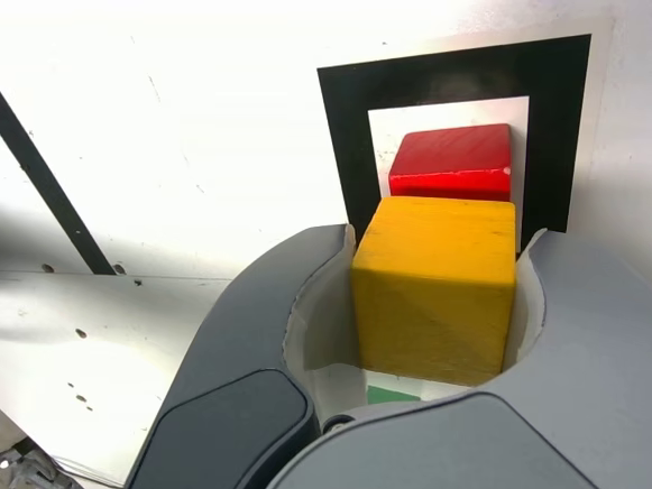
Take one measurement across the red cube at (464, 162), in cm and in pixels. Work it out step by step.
True size: about 4.0 cm
Opposite edges: (394, 162), (510, 162)
Size in pixels = 510 - 394 = 116 px
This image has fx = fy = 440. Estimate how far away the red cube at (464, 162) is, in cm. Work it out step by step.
Distance from the camera = focal length * true size / size in pixels = 440 * 4.0 / 116 = 15.2 cm
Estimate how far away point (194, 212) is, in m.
0.23
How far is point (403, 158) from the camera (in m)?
0.16
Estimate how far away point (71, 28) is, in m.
0.19
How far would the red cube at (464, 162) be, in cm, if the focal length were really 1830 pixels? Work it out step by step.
Distance from the camera = focal length * true size / size in pixels = 1830 * 4.0 / 116 = 63.1 cm
